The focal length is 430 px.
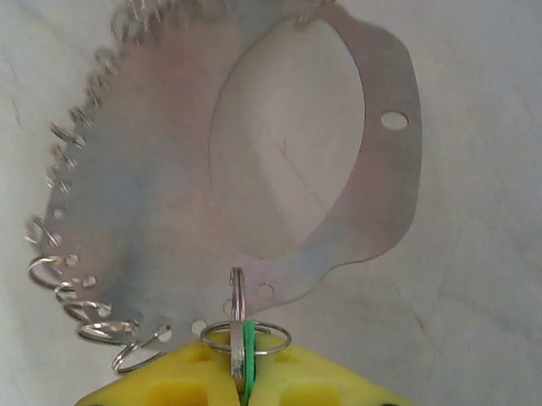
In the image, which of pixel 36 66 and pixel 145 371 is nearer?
pixel 145 371

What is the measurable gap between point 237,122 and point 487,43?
138 mm

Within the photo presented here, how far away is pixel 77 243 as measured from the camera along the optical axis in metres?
0.168

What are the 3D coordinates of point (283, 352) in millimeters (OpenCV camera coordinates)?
(2, 29, 84)

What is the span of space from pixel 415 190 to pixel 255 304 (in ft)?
0.298

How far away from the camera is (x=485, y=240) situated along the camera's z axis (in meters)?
0.208

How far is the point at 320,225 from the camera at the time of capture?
19.2 centimetres

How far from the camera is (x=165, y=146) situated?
0.183 metres

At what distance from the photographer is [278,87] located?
199mm

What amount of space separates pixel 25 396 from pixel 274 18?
19.3 centimetres

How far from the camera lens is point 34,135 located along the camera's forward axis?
17.2cm

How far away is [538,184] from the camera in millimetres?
220

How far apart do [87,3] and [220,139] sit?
8.6cm

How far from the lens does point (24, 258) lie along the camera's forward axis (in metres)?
0.163

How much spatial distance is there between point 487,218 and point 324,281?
86 mm

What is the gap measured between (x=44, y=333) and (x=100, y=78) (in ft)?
0.355

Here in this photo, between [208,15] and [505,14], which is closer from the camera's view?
[208,15]

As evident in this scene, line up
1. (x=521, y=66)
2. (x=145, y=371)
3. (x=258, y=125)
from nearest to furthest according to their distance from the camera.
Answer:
(x=145, y=371) < (x=258, y=125) < (x=521, y=66)

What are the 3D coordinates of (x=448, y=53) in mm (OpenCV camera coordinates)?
(89, -75, 223)

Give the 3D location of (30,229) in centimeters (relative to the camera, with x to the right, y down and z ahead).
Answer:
(-9.6, 1.1, 16.6)

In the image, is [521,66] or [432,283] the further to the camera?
[521,66]

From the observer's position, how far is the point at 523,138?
22.3 centimetres

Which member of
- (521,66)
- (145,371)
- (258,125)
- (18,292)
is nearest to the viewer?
(145,371)
